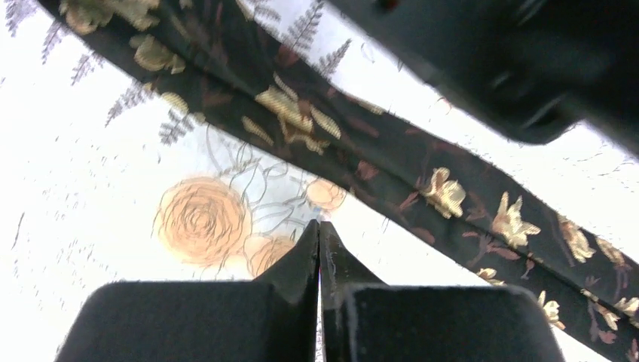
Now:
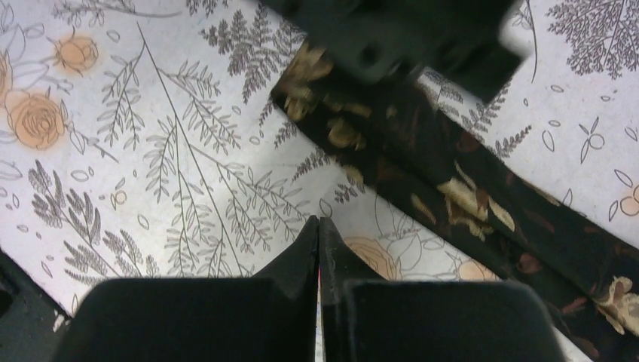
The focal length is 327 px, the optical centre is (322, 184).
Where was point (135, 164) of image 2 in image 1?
out of view
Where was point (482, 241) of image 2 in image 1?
[320, 155]
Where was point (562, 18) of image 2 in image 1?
out of view
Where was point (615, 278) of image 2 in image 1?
[435, 170]
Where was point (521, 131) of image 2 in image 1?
[342, 45]
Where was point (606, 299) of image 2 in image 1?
[430, 189]
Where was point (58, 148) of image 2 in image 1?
out of view
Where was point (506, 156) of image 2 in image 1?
[331, 72]
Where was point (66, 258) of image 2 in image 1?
out of view
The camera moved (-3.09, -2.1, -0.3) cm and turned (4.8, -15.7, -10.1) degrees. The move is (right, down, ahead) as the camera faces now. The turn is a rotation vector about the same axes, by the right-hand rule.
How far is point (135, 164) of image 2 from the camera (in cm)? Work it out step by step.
Match in image 1: out of view, so can't triangulate
Depth ≈ 15.8 cm
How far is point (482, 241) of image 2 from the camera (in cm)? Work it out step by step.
Match in image 1: (320, 155)
Lens distortion: small
With the camera's turn undone = (320, 155) rotated by (-4.8, 15.7, 10.1) degrees = (414, 190)
Parallax in x = 414 - 482 = -68 px
Pixels from centre = 414 - 322 = 92 px
Depth = (focal length * move right - pixels from centre * move ahead) / parallax = (327 * (-3.09) - 92 * (-0.3)) / (-68) = (-1010.43 - (-27.6)) / (-68) = -982.83 / (-68) = 14.5 cm
